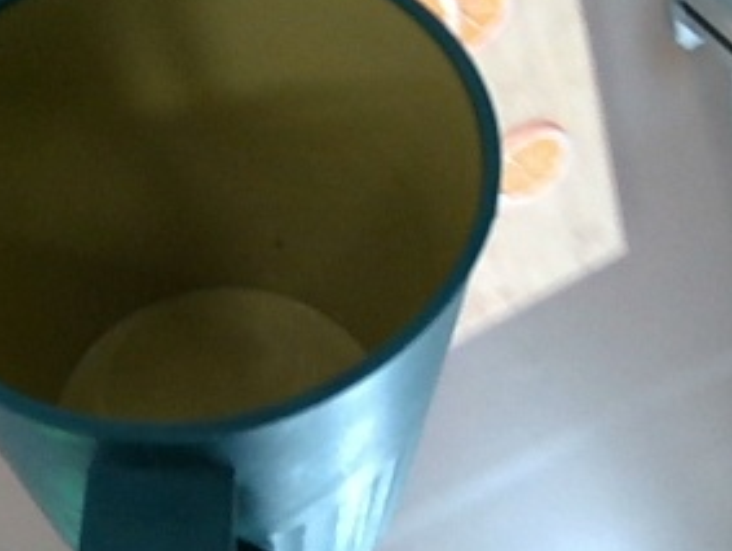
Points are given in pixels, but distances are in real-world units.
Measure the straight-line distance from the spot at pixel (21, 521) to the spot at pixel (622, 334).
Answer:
50.4 centimetres.
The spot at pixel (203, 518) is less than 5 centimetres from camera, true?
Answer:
No.
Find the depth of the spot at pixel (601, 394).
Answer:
92.5 centimetres.
